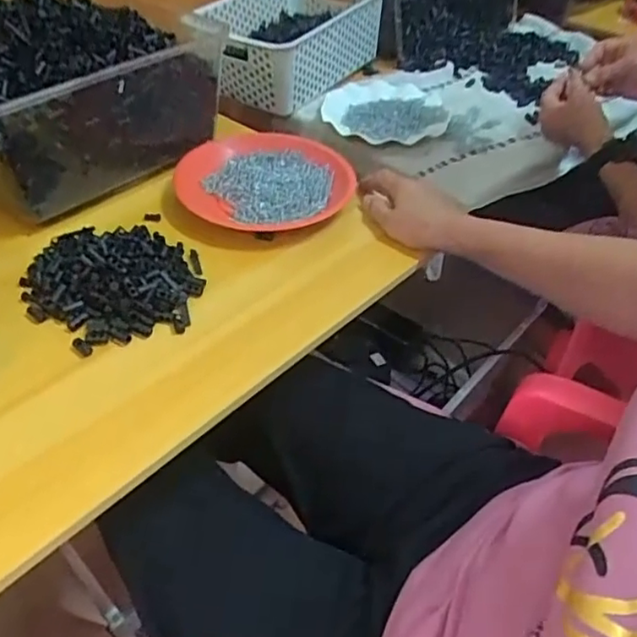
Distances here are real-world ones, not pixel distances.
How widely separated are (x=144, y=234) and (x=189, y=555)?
310 mm

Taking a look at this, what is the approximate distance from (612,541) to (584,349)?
0.63 meters

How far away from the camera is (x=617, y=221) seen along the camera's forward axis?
828 mm

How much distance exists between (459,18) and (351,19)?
0.27 metres

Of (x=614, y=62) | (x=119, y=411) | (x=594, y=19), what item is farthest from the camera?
(x=594, y=19)

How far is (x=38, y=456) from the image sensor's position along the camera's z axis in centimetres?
44.6

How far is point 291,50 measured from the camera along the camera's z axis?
84.5cm

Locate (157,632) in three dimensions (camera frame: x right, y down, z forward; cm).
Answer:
(-12.7, 24.8, 48.7)

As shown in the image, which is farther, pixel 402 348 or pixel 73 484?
pixel 402 348

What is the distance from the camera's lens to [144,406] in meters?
0.49

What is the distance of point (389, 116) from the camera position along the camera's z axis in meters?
0.88

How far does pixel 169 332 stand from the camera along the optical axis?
1.762 ft

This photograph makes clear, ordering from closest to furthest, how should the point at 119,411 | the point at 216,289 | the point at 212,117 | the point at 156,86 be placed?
the point at 119,411
the point at 216,289
the point at 156,86
the point at 212,117

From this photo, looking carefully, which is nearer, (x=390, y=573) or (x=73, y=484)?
(x=73, y=484)

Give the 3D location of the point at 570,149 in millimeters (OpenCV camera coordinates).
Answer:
(352, -237, 861)

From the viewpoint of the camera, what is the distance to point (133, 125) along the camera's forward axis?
657 millimetres

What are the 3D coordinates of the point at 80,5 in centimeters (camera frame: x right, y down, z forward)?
(-27.8, -36.5, 72.0)

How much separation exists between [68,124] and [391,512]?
478 millimetres

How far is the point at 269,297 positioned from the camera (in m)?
0.58

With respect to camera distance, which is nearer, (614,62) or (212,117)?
(212,117)

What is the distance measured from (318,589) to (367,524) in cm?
7.1

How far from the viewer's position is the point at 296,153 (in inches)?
28.69

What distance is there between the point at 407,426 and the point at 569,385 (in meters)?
0.15
